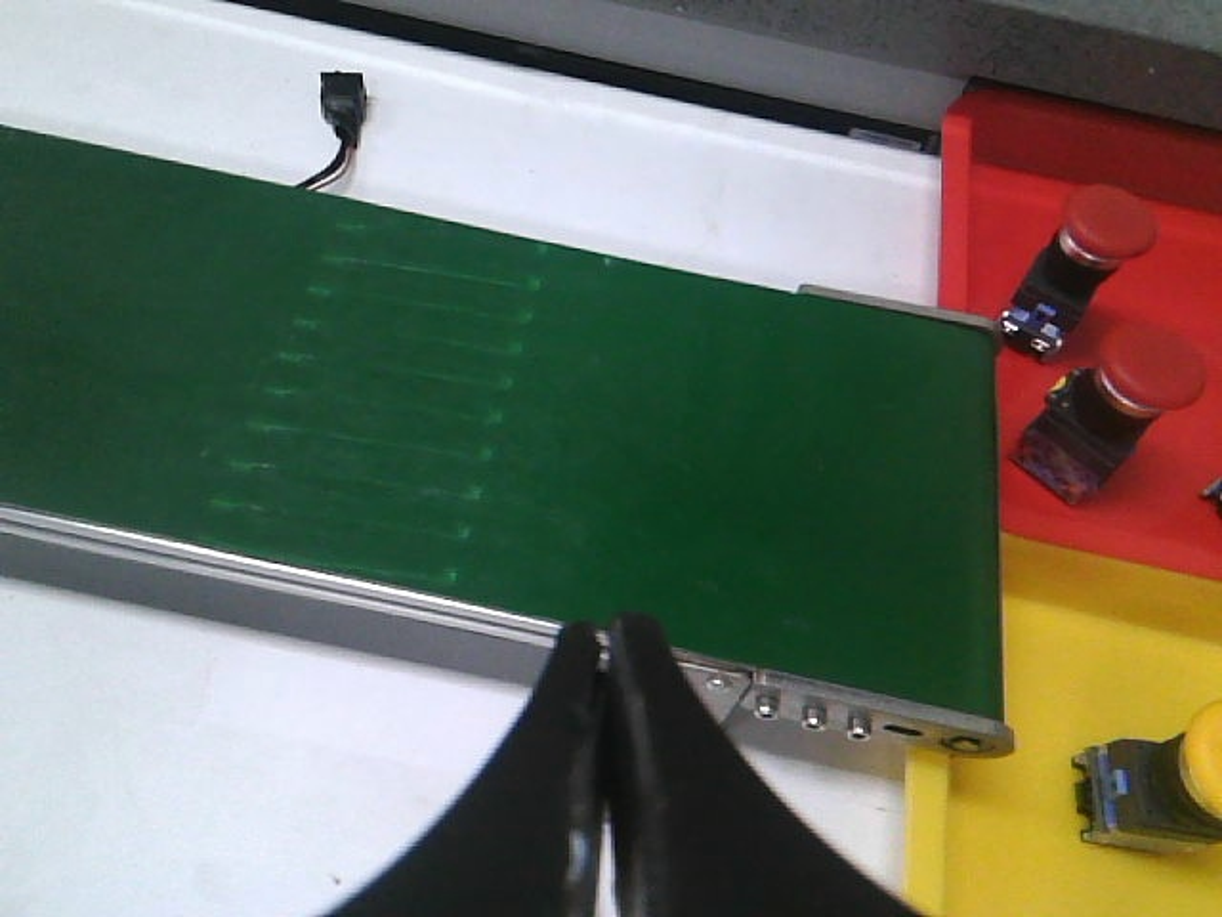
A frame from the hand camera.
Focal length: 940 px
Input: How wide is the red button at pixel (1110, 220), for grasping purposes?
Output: about 3.6 centimeters
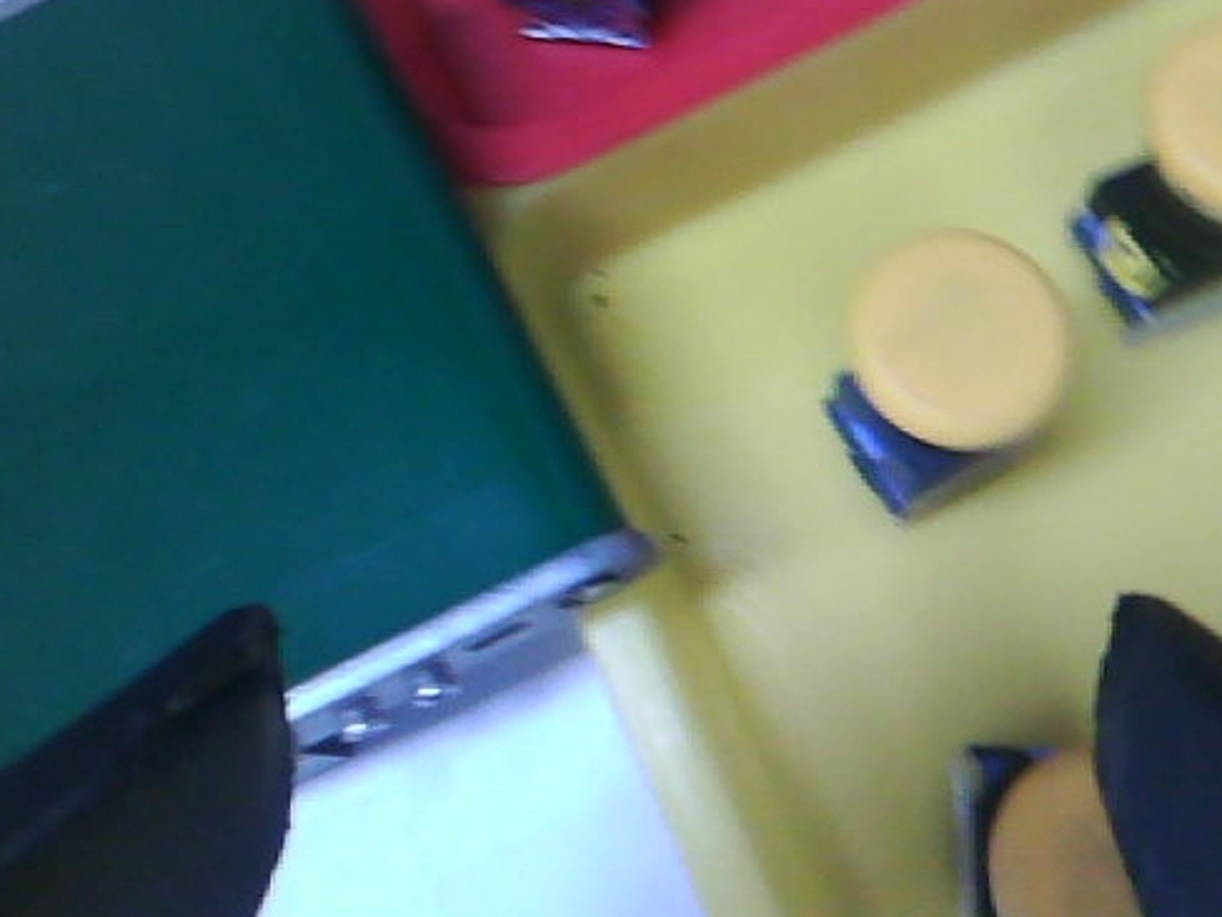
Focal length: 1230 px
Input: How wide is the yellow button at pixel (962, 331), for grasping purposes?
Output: about 3.7 centimeters
